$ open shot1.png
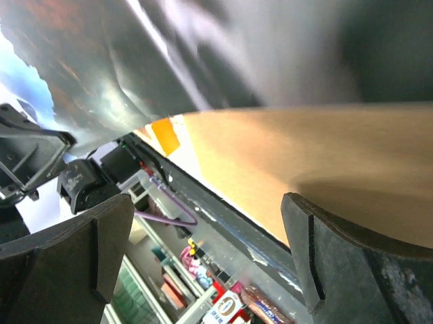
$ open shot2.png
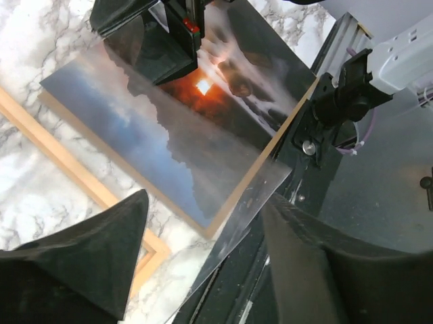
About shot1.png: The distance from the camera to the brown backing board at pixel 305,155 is 126 mm.
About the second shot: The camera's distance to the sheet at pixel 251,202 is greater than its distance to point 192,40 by 164 mm.
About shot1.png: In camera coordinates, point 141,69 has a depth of 176 mm.
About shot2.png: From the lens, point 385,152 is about 586 mm away.
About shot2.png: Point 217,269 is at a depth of 390 mm.
